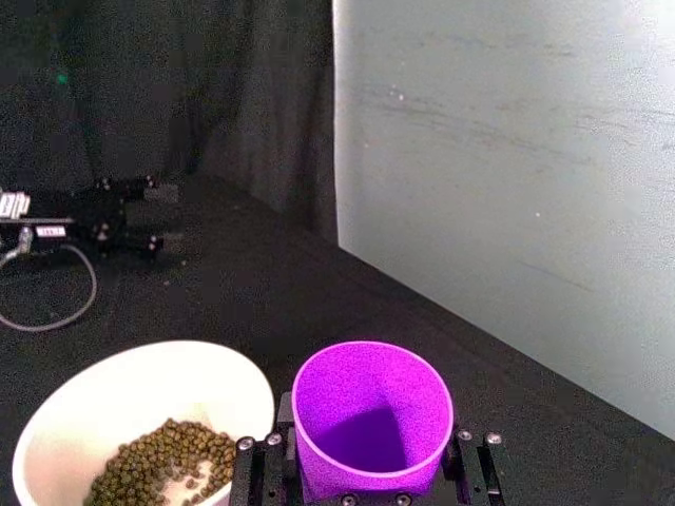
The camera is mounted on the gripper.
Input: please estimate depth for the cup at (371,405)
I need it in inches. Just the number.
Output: 6
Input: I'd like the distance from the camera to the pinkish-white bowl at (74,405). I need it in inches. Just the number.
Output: 10
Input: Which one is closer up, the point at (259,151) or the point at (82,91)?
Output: point at (82,91)
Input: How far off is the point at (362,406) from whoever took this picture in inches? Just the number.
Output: 6
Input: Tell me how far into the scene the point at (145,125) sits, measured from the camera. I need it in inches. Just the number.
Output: 33
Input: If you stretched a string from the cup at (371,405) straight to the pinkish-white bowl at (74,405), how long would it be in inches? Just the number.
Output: 8
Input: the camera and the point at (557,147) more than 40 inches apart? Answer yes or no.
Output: No
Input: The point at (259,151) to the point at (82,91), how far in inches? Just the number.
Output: 14
